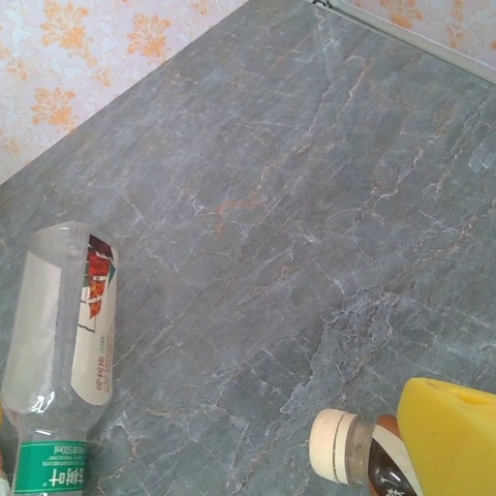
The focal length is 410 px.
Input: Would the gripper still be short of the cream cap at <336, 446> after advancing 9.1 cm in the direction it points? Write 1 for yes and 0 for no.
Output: 0
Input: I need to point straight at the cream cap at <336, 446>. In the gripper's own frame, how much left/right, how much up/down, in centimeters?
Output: 6.4 cm to the right, 9.3 cm down
